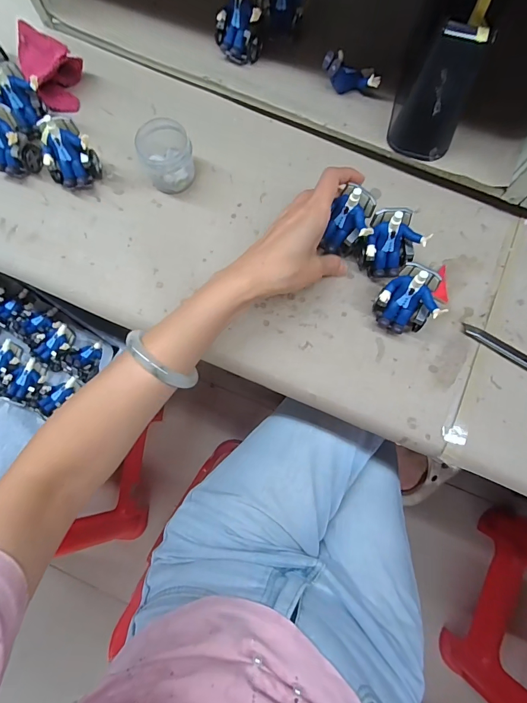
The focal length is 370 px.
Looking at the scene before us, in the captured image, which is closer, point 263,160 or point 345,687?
point 345,687

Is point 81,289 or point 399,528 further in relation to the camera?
point 399,528

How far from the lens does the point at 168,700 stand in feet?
0.917

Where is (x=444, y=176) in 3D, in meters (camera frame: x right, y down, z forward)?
(0.185, -0.179, 0.378)

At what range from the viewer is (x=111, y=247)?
15.00 inches

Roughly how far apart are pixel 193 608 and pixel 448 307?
37.9 cm

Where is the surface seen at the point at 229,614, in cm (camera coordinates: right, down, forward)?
(-2.9, 23.1, 32.4)

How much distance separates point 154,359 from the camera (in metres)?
0.285

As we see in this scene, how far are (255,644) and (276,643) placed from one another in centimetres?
2.0

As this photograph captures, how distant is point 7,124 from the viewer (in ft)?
1.218

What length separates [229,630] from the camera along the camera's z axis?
316mm

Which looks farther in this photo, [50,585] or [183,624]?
[50,585]

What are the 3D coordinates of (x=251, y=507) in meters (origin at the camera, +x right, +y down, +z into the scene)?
(-0.013, 0.180, 0.427)

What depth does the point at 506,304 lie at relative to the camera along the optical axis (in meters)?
0.360

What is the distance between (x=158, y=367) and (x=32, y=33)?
42.0cm

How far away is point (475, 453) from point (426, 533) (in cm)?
85.4

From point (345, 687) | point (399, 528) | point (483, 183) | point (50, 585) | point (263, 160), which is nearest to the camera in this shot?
point (345, 687)

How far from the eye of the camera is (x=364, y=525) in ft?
1.488

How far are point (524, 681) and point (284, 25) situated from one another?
132.9 centimetres

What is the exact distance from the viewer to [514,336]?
0.355m

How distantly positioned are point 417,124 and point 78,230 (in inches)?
13.88

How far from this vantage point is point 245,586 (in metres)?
0.382

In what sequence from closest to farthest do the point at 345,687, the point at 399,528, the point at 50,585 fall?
1. the point at 345,687
2. the point at 399,528
3. the point at 50,585
